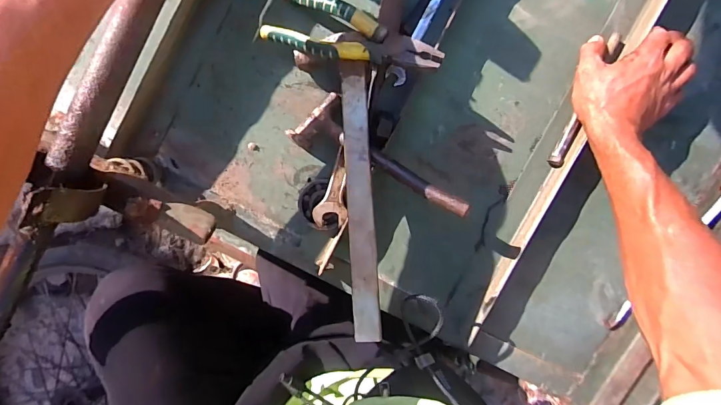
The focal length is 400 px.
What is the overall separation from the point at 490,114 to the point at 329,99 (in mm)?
197

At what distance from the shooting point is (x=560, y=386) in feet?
1.767

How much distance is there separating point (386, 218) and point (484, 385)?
1.795 ft

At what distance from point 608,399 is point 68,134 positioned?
2.254 feet

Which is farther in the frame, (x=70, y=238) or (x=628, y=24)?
(x=70, y=238)

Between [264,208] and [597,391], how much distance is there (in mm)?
512

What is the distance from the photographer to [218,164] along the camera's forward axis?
47.3 cm

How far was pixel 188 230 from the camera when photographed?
1.256ft

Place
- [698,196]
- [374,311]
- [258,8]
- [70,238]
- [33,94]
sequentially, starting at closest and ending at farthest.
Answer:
[33,94] < [374,311] < [258,8] < [698,196] < [70,238]

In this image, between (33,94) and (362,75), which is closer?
(33,94)

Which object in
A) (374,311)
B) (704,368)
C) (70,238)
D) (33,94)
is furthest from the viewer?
(70,238)

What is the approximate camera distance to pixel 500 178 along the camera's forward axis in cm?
49.3

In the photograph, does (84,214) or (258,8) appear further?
(258,8)

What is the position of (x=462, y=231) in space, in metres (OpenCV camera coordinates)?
(0.129, 0.036, 0.500)

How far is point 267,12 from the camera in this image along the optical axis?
0.450 m

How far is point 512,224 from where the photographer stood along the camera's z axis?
1.645ft

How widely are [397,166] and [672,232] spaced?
250 mm

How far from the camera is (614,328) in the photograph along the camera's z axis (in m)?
0.524

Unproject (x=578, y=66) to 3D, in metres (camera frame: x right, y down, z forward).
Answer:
(0.246, -0.153, 0.448)

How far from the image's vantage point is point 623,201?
15.04 inches

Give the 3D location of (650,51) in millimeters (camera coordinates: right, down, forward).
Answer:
(305, -159, 419)

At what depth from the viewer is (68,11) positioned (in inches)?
8.84

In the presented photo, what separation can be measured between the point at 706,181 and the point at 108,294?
0.731 metres
